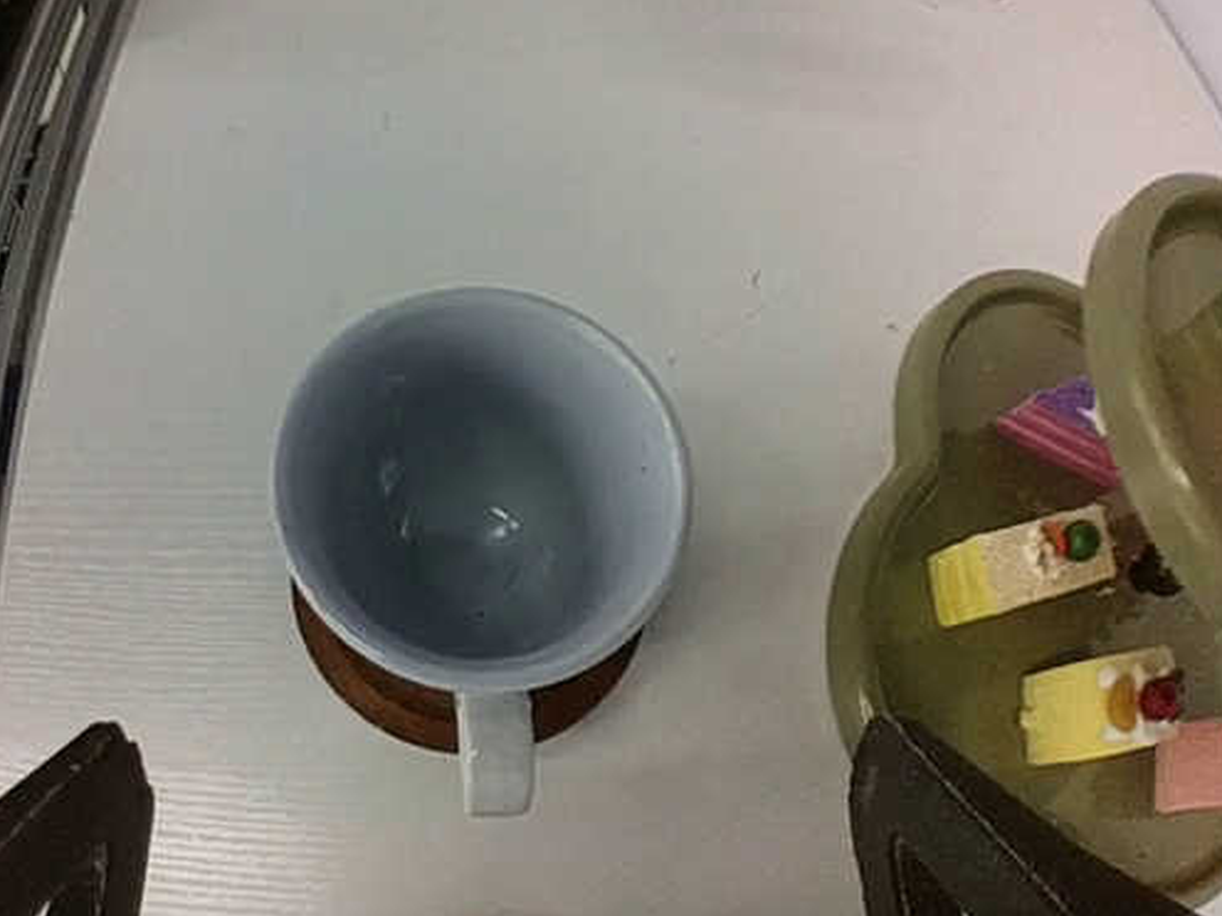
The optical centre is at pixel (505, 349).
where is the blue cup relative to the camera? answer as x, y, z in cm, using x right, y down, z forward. (-0.6, 2.9, 23.0)
